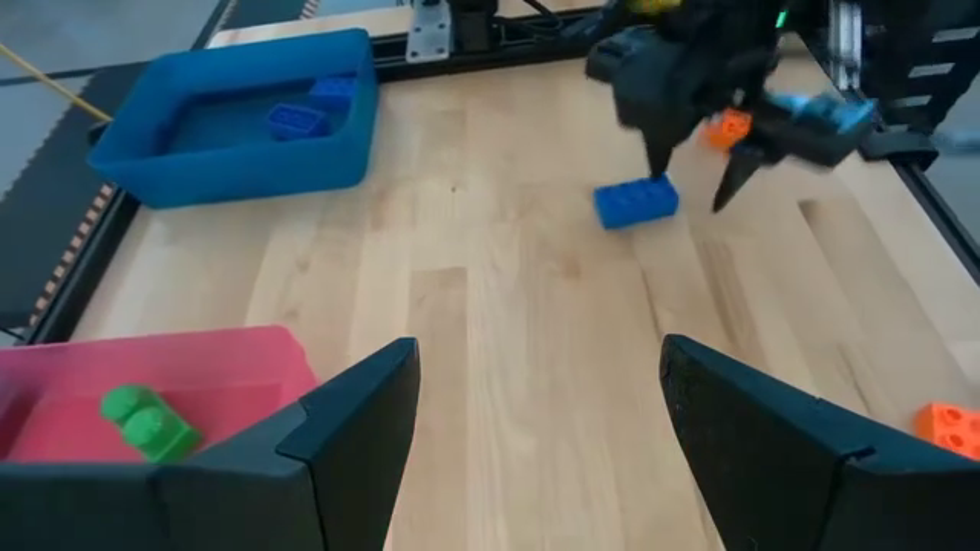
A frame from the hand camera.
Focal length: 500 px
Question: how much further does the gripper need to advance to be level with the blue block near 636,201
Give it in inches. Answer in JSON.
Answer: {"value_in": 12.2}

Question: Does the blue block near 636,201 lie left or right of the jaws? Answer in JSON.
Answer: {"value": "right"}

